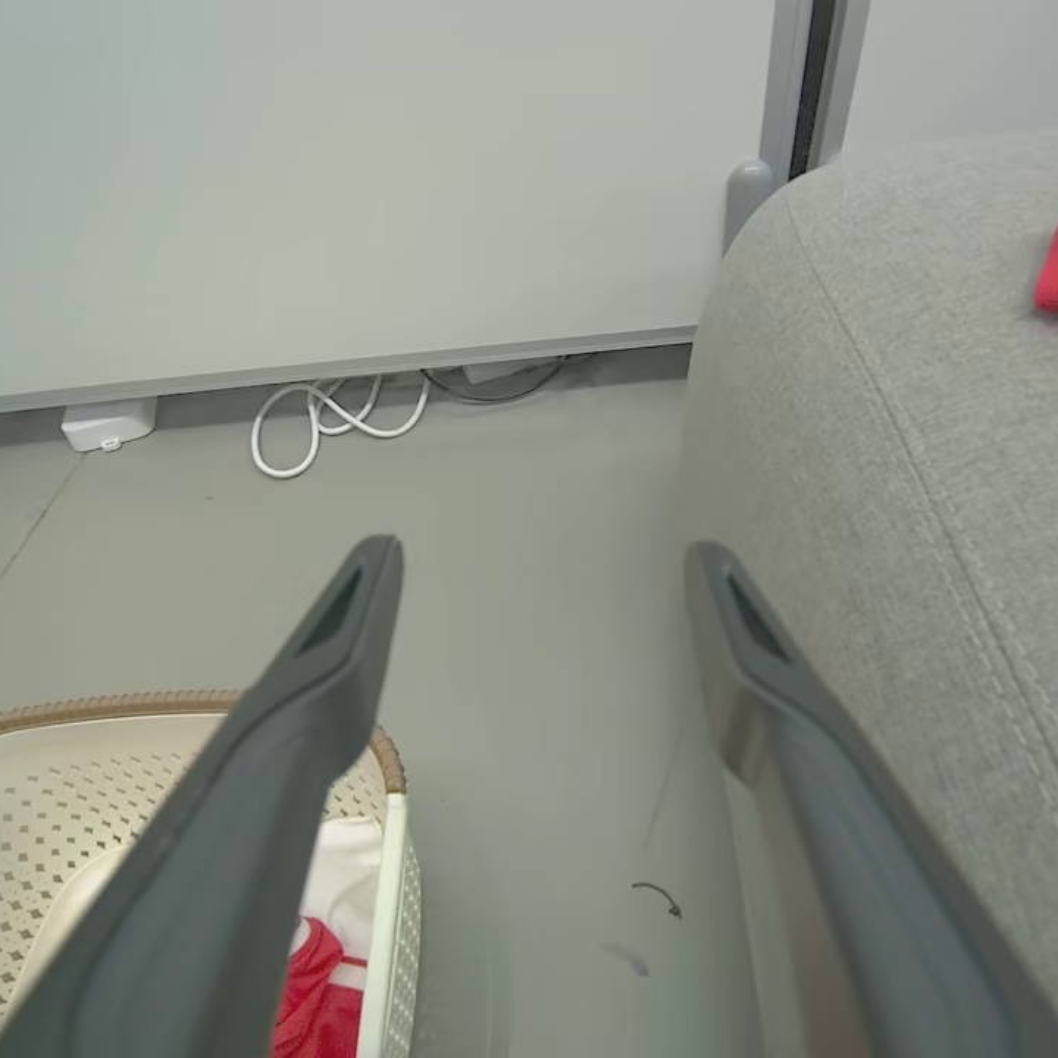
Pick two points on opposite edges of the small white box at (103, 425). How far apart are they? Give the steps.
Actual size ≈ 9.9 cm
Edges: (62, 430), (154, 421)
Apparent size = √((154 − 62)² + (430 − 421)²) = 92 px
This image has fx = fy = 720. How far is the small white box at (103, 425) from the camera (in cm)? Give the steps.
Distance = focal length × actual size ÷ apparent size = 720 × 9.9 ÷ 92 = 77.5 cm
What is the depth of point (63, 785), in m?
0.426
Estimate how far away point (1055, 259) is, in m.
0.232
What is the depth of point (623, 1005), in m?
0.409
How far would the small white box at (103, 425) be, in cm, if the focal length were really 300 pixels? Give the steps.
Distance = focal length × actual size ÷ apparent size = 300 × 9.9 ÷ 92 = 32.3 cm
